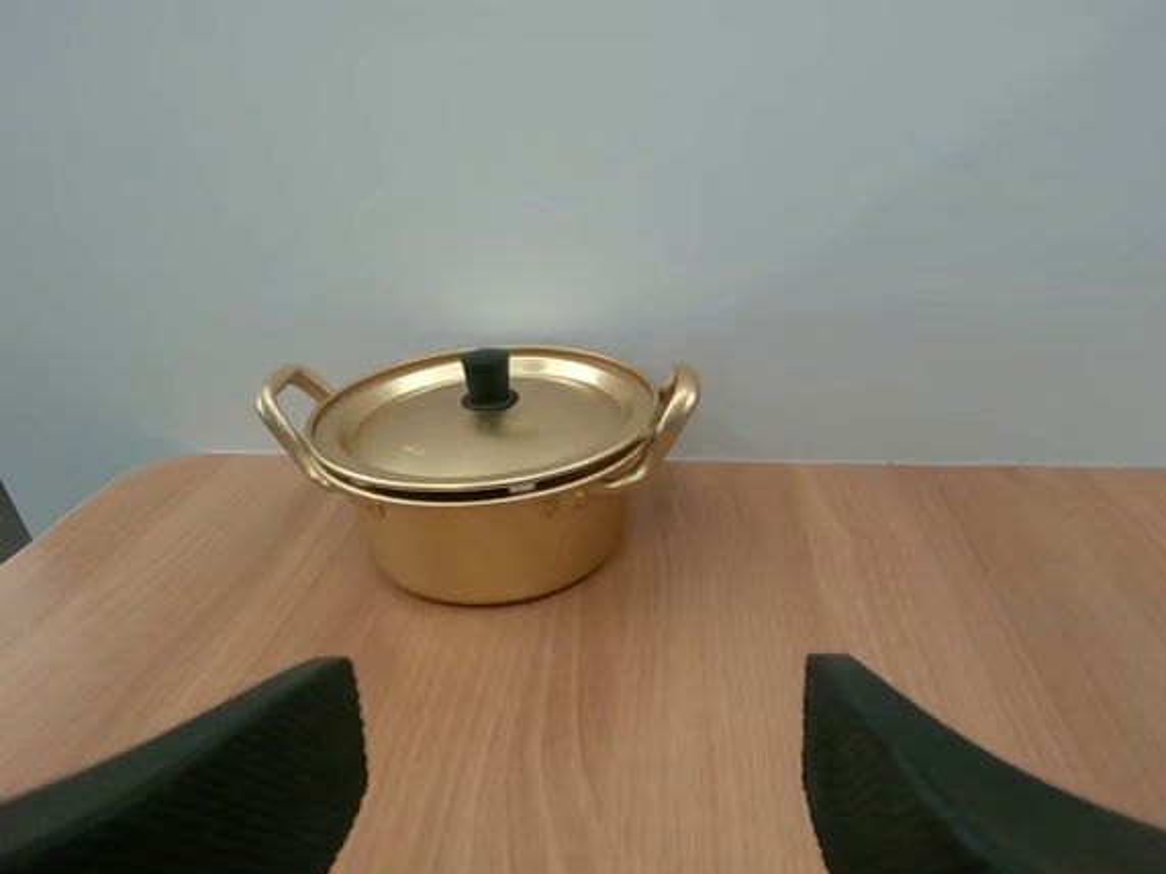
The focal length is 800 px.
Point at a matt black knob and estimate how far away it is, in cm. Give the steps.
Position in the image: (487, 376)
Endpoints: (489, 350), (489, 413)
Size in pixels = 413 − 350 = 63 px
Real size ≈ 3.0 cm
Depth = focal length × real size ÷ size in pixels = 800 × 3.0 ÷ 63 = 38.1 cm
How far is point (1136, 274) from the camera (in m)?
0.438
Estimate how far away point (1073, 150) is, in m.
0.408
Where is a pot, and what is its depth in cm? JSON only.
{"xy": [491, 550], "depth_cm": 34.1}
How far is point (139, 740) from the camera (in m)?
0.302
